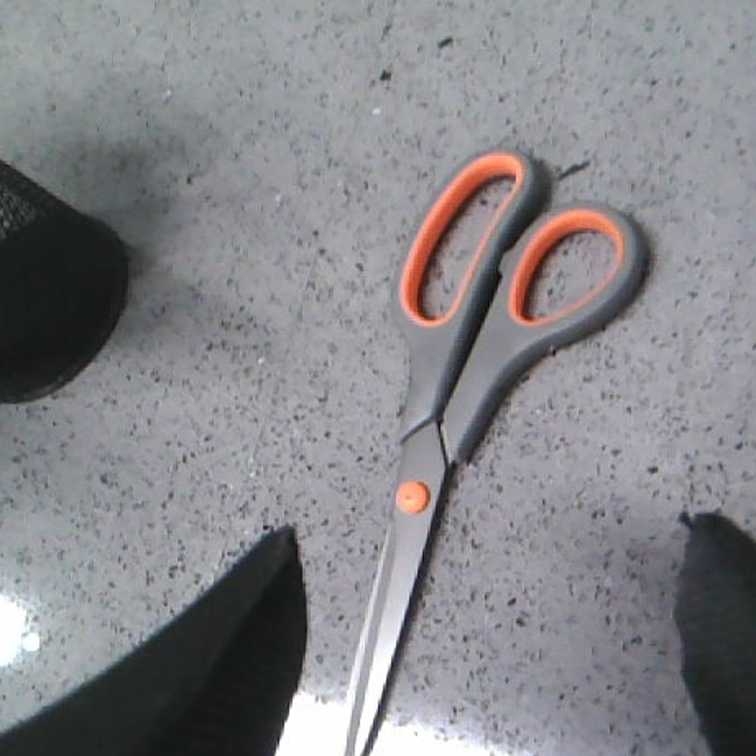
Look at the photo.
**Question:** How far forward until the jaws are level with the scissors? Roughly is fine. Write numbers in words.
**Answer:** Fourteen centimetres.

